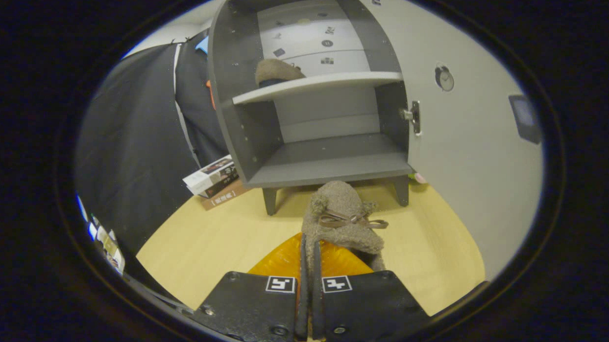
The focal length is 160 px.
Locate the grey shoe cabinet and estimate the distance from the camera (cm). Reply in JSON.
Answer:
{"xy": [312, 116], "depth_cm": 53.7}

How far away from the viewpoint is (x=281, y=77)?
0.975 ft

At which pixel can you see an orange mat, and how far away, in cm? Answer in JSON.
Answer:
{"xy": [282, 260], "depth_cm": 9.3}

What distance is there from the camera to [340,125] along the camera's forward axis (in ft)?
1.780

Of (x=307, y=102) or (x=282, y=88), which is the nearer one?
(x=282, y=88)

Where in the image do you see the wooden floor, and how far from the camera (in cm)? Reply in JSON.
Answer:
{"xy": [219, 238], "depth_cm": 33.5}

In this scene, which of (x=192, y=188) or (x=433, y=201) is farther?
(x=192, y=188)

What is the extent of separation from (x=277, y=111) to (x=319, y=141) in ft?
0.665

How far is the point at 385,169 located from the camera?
0.289 m

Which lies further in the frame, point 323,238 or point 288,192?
point 288,192

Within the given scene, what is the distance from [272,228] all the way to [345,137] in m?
0.411

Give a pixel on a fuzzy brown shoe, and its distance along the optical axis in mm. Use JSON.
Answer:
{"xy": [342, 223], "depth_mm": 132}

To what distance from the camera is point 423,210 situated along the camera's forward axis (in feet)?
0.909

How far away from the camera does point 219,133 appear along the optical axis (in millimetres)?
810

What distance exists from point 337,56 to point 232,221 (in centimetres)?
70.1

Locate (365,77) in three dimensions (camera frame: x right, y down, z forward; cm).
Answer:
(11.6, -20.8, 23.4)

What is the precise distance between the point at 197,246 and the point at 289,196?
330 millimetres

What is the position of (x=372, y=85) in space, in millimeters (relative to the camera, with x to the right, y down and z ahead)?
(204, -297, 378)

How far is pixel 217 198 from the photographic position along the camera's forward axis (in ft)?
1.600

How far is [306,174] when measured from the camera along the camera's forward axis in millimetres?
345

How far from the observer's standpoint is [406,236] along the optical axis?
0.234 m
